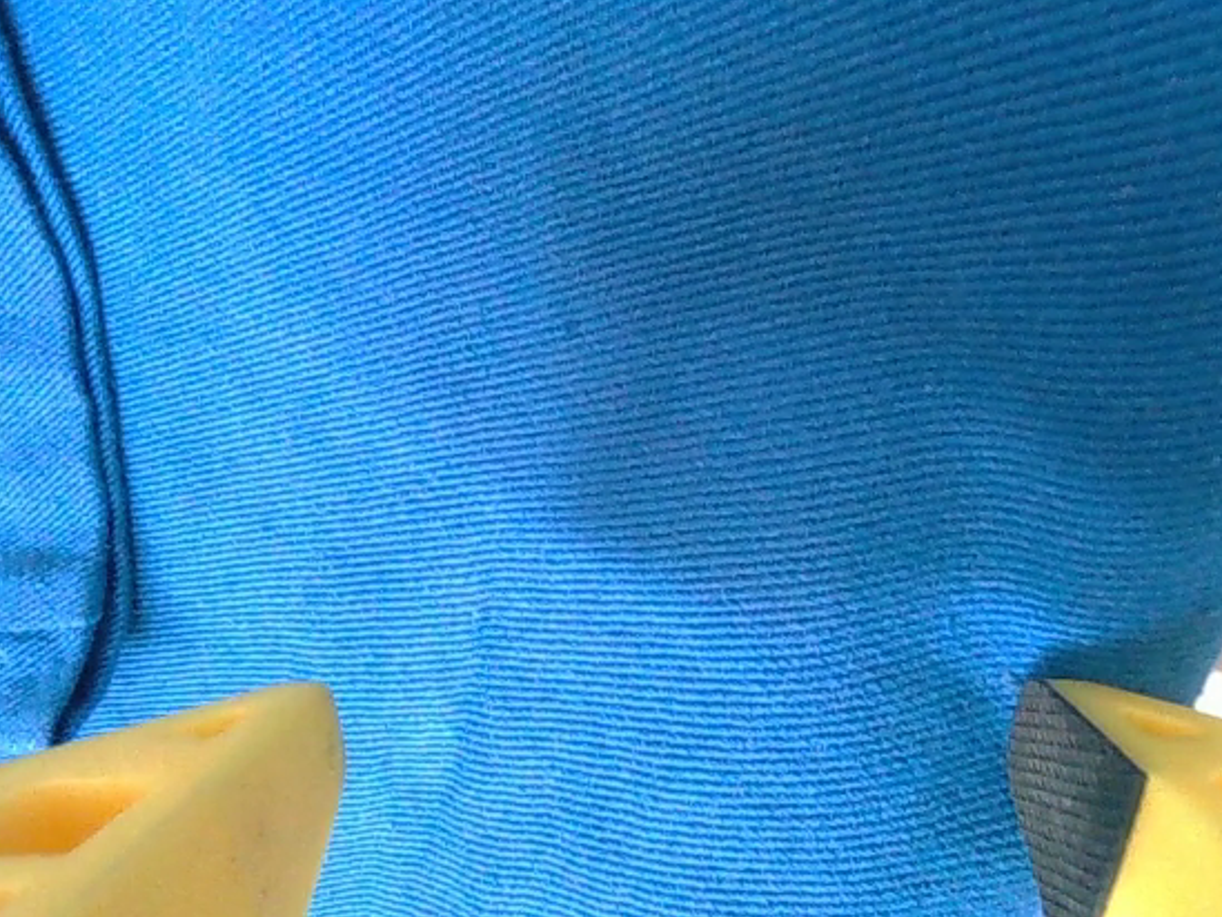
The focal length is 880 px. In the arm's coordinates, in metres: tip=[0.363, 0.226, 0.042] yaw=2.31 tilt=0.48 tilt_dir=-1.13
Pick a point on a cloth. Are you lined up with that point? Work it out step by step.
Cloth: at (677, 297)
Where the gripper would land: (729, 661)
Error right in the picture ≈ -0.009 m
Error up in the picture ≈ 0.042 m
Picture right, in the arm's axes = (cos(yaw), sin(yaw)) = (cos(2.31), sin(2.31)) = (-0.674, 0.739)
Picture up, in the arm's axes = (-sin(yaw), cos(yaw)) = (-0.739, -0.674)
Move = error right × picture right + error up × picture up = -0.009 × (-0.674, 0.739) + 0.042 × (-0.739, -0.674) = (-0.025, -0.035) m
Goal = tip + move = (0.363, 0.226) + (-0.025, -0.035) = (0.338, 0.191) m
Length of the move = √((-0.025)² + (-0.035)²) = 0.043 m
Lined up (within 0.02 m)? 0.043 ≥ 0.02, so no
